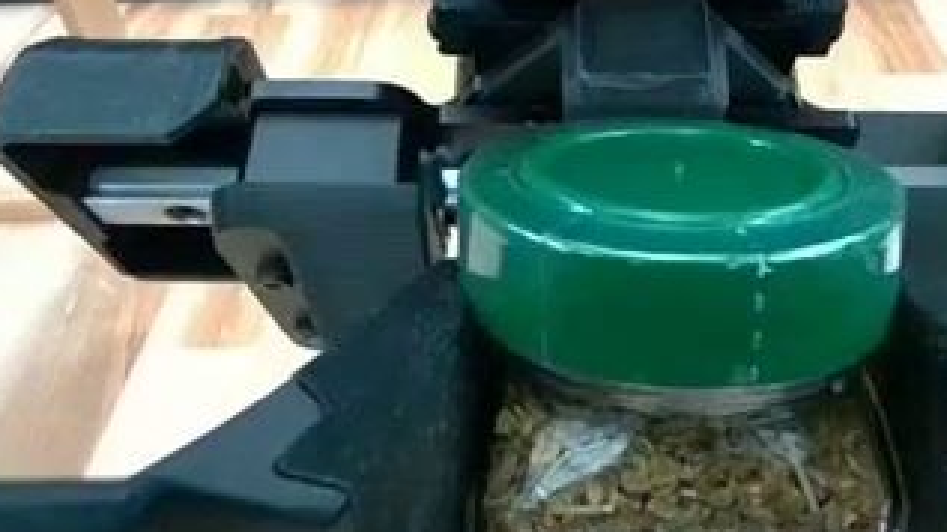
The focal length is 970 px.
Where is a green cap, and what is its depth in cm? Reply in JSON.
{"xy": [679, 243], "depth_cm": 8.0}
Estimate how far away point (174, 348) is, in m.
0.305
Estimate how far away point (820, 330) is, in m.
0.082
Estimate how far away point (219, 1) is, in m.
0.486
